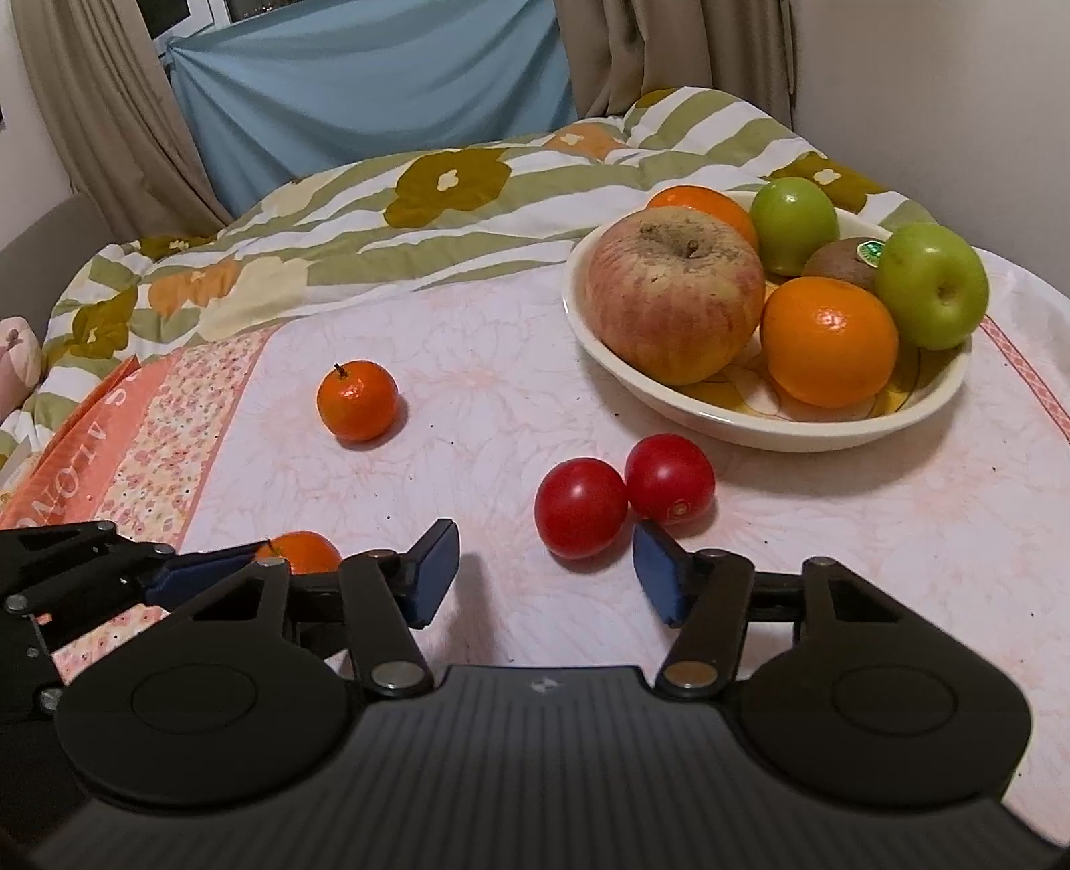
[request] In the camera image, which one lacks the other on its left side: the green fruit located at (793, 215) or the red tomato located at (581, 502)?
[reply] The red tomato
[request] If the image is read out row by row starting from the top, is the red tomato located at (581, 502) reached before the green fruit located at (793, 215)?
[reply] No
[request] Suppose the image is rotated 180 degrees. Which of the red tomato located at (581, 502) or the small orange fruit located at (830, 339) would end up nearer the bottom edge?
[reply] The small orange fruit
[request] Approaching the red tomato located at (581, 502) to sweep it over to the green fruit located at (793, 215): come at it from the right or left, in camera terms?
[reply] Left
